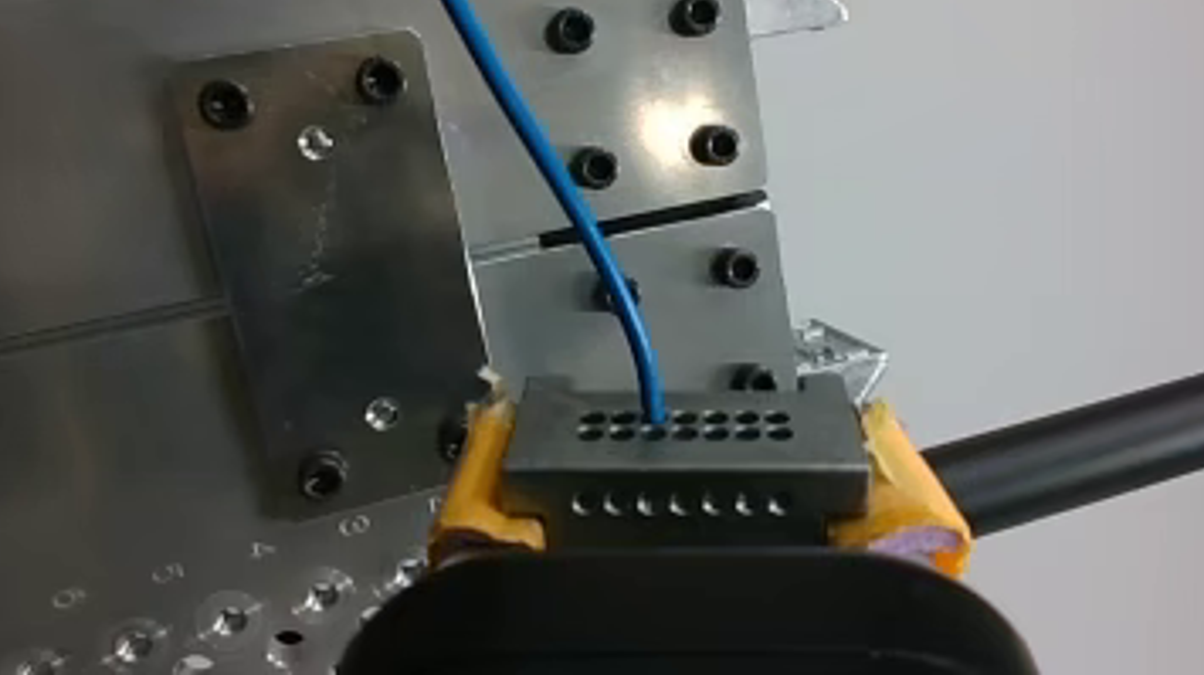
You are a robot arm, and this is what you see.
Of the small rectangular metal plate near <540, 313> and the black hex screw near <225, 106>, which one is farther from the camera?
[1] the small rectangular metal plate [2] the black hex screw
[1] the small rectangular metal plate
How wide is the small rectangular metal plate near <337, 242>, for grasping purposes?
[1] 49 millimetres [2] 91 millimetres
[1] 49 millimetres
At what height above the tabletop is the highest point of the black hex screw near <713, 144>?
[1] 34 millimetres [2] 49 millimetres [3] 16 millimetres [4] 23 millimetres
[1] 34 millimetres
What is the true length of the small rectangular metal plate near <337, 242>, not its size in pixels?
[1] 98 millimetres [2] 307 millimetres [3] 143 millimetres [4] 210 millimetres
[1] 98 millimetres
